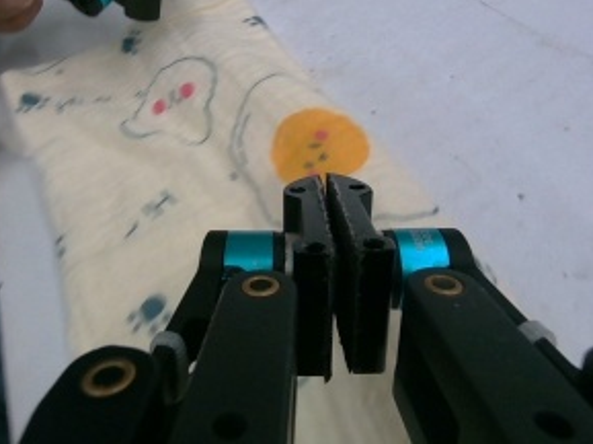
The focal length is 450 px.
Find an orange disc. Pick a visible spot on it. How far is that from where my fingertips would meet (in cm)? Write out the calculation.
Where the fingertips would meet: pixel (311, 222), depth ~ 11.2 cm
Orange disc: pixel (319, 144), depth ~ 18.8 cm
Ahead = object depth - fingertip depth = 18.8 - 11.2 = 7.6 cm
Right of the fingertips ~ 0.9 cm
Down from the fingertips ~ -2.8 cm
Straight-line distance = sqrt(ahead**2 + right**2 + down**2) = sqrt(7.6**2 + 0.9**2 + (-2.8)**2) = 8.1 cm
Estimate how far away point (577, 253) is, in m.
0.141
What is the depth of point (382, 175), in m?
0.175
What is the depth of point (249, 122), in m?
0.209
